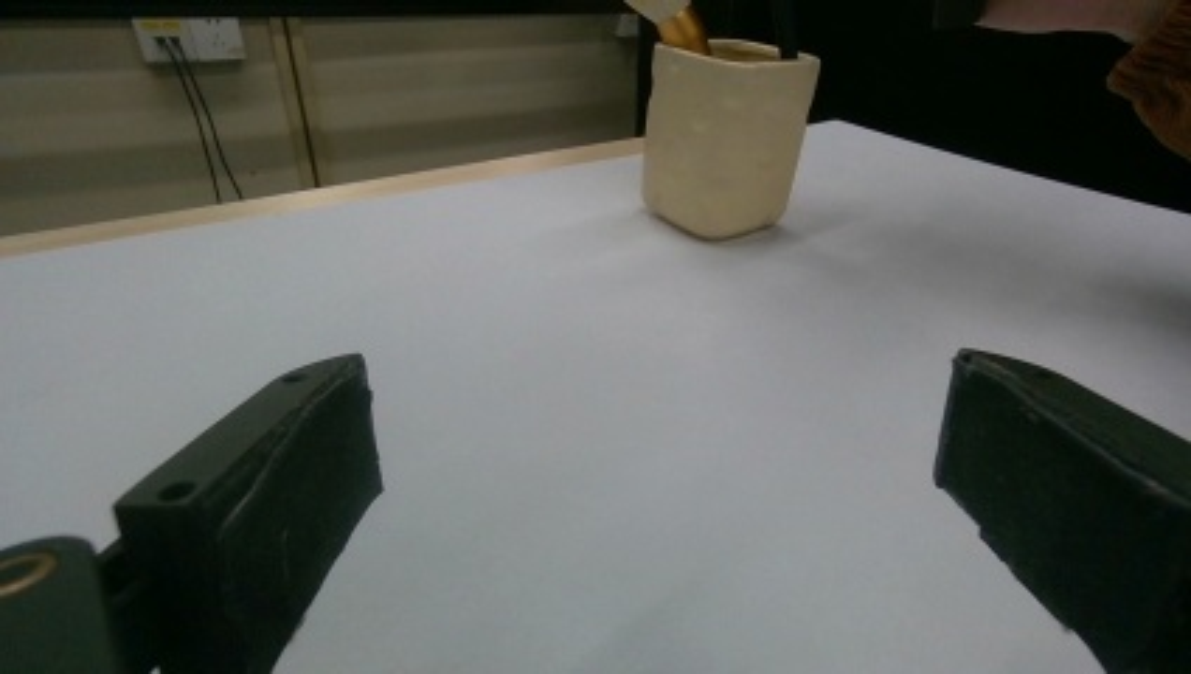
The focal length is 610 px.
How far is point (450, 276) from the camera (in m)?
0.336
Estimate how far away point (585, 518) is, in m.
0.203
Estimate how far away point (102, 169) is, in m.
1.155
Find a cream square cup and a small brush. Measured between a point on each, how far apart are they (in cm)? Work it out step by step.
Cream square cup: pixel (728, 102), depth ≈ 34.2 cm
Small brush: pixel (689, 35), depth ≈ 36.4 cm
Gap in the image plane ≈ 5.3 cm
Depth gap = 36.4 − 34.2 = 2.2 cm
Distance = √(gap in the image plane² + depth gap²) = √(5.3² + 2.2²) = 5.7 cm
